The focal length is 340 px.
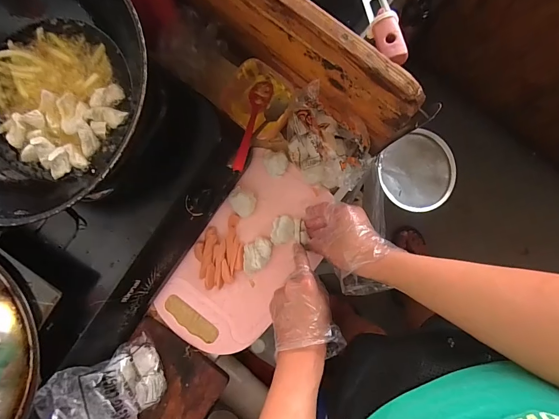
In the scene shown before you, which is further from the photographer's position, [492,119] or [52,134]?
[492,119]

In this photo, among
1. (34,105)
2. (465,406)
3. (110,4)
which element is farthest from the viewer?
(34,105)

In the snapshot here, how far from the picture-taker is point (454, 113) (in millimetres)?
1169

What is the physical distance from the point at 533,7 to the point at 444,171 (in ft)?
1.897

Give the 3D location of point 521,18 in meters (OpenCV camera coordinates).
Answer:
(0.571, -0.449, 0.804)

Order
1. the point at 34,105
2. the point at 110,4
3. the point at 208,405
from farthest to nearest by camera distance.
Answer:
the point at 208,405
the point at 34,105
the point at 110,4

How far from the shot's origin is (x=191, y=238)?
0.556 meters

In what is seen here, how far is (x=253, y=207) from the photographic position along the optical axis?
1.826 feet

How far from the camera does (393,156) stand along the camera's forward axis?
0.505m

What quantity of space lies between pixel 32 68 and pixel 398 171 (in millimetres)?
514

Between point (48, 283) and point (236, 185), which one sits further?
point (236, 185)

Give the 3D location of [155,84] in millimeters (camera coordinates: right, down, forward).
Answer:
(-173, -173, 479)

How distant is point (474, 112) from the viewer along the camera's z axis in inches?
44.14

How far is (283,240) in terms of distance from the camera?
0.553m

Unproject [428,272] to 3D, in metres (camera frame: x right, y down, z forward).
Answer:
(0.160, 0.068, 0.367)

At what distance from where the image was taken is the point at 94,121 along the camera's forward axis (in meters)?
0.435

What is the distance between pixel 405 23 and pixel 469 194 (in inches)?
36.46

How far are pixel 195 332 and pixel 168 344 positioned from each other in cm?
4.8

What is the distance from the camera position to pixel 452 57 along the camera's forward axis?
39.62 inches

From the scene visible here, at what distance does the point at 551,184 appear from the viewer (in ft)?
3.635

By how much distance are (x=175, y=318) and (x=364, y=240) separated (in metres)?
0.346

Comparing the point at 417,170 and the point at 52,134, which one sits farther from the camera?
the point at 417,170

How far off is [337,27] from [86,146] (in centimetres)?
33.4
